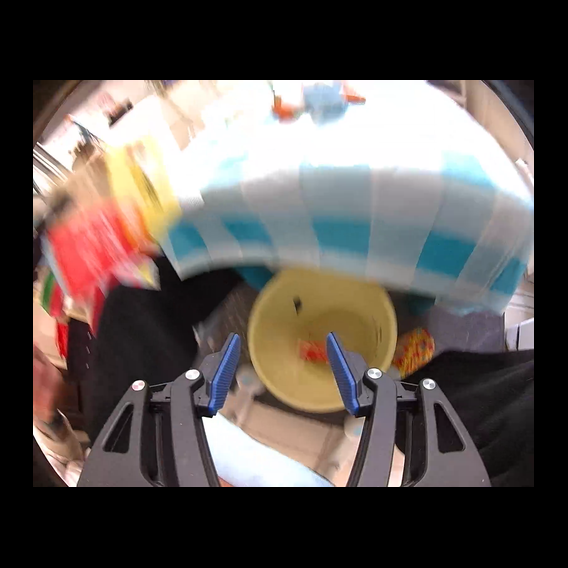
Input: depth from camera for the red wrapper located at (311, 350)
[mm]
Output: 403
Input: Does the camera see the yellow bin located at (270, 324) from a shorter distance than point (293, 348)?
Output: Yes.
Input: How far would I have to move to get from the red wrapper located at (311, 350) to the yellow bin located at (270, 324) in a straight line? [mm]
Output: 143
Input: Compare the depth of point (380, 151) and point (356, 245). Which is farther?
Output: point (356, 245)
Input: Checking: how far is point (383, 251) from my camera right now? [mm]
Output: 128
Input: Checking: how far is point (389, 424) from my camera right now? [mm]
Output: 46
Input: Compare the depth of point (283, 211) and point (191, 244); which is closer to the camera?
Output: point (283, 211)
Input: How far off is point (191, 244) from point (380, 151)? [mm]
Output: 209
